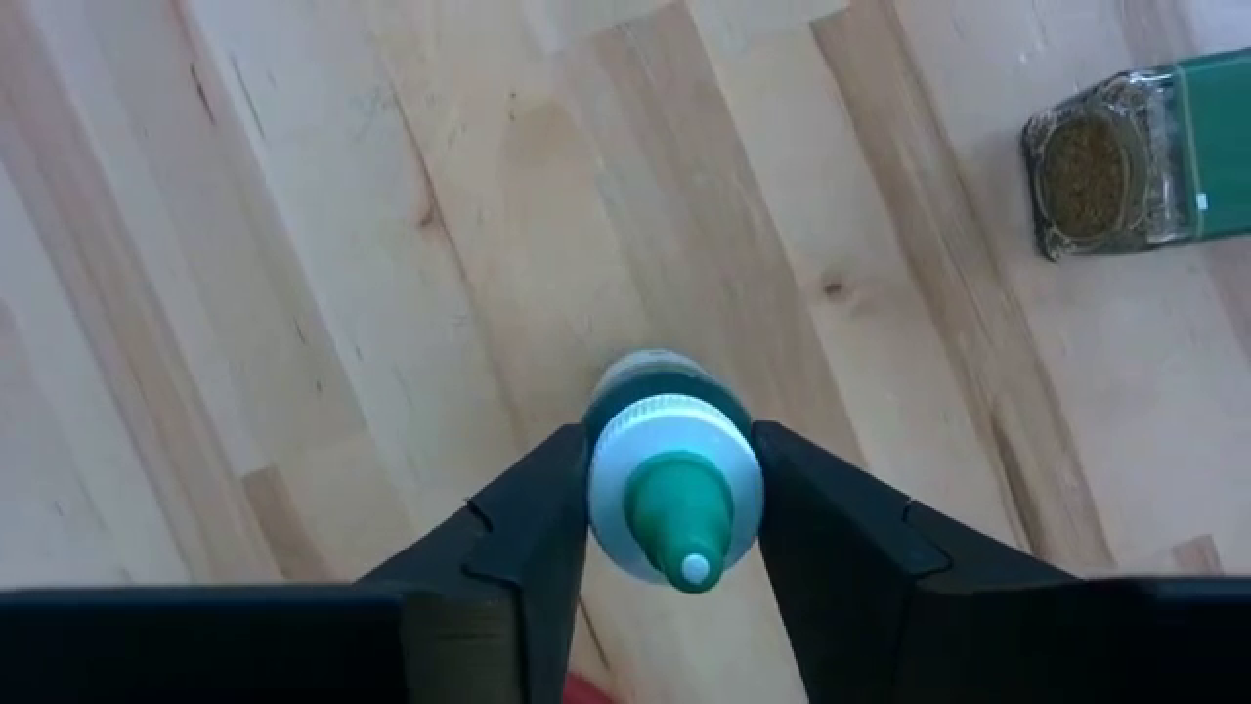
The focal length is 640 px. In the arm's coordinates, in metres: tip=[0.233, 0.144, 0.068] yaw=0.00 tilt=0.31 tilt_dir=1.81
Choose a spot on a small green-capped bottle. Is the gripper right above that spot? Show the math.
Small green-capped bottle: pixel (671, 487)
Where the gripper would land: (681, 459)
Error right in the image ~ -0.002 m
Error up in the image ~ 0.001 m
Image right, in the arm's axes = (cos(yaw), sin(yaw)) = (cos(0.00), sin(0.00)) = (1.000, 0.000)
Image up, in the arm's axes = (-sin(yaw), cos(yaw)) = (0.000, 1.000)
Move = error right * image right + error up * image up = -0.002 * (1.000, 0.000) + 0.001 * (0.000, 1.000) = (-0.002, 0.001) m
Goal = tip + move = (0.233, 0.144) + (-0.002, 0.001) = (0.231, 0.145) m
Distance to move = sqrt((-0.002)**2 + 0.001**2) = 0.002 m
Lined up (within 0.02 m)? 0.002 < 0.02, so yes
